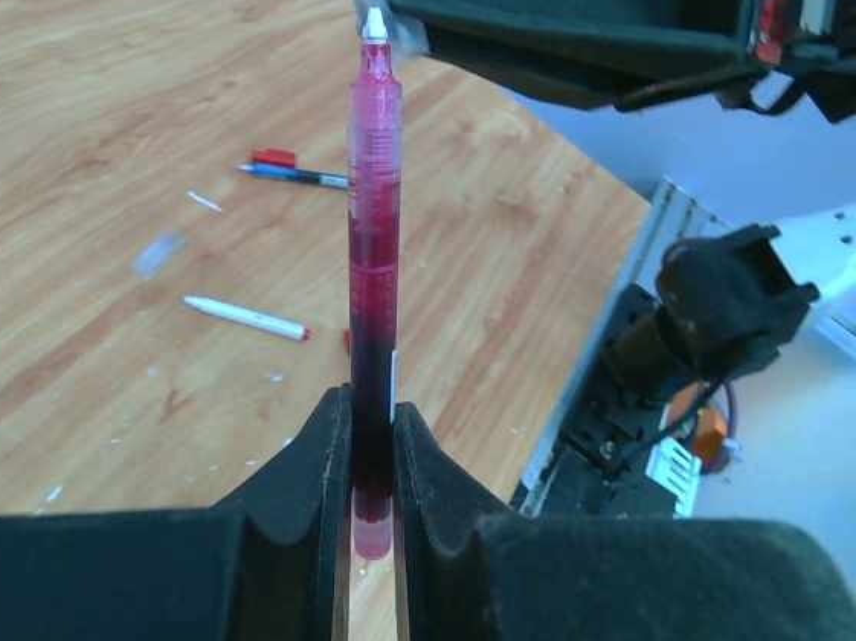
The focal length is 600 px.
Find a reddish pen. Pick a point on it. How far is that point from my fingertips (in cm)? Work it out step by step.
Where the fingertips would meet: at (374, 407), depth ≈ 14.9 cm
Reddish pen: at (373, 128), depth ≈ 10.1 cm
Ahead = object depth − fingertip depth = 10.1 − 14.9 = -4.8 cm
Right of the fingertips ≈ 0.0 cm
Down from the fingertips ≈ -5.3 cm
Distance = √(ahead² + right² + down²) = √((-4.8)² + 0.0² + (-5.3)²) = 7.2 cm
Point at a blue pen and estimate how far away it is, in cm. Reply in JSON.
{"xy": [267, 171], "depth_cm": 45.4}
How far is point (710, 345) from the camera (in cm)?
37.8
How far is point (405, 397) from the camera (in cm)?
40.4
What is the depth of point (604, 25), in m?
0.13
